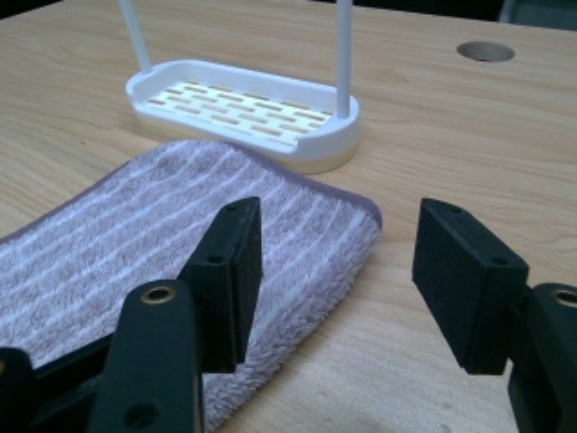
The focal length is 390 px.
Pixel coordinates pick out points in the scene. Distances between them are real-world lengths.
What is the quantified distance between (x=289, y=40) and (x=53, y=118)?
226 mm

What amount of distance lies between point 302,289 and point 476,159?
0.491ft

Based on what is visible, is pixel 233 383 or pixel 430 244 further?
pixel 233 383

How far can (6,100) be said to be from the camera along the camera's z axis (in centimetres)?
33.2

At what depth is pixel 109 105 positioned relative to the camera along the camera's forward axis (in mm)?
313

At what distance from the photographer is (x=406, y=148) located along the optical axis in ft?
0.81

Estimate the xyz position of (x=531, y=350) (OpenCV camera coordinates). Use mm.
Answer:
(42, 23, 66)

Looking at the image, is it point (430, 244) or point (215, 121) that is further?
point (215, 121)

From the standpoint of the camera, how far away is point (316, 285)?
0.519 feet

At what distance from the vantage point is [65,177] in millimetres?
248

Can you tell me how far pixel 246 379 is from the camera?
0.14 meters

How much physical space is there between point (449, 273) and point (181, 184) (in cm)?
16.6

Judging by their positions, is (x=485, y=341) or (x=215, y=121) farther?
(x=215, y=121)

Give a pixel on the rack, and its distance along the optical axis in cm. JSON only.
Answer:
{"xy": [242, 109], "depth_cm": 27.3}

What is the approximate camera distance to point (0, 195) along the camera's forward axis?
0.781ft

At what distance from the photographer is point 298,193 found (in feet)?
0.66

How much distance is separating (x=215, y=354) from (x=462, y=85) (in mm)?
303

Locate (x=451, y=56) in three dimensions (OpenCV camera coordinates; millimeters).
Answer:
(148, -144, 345)
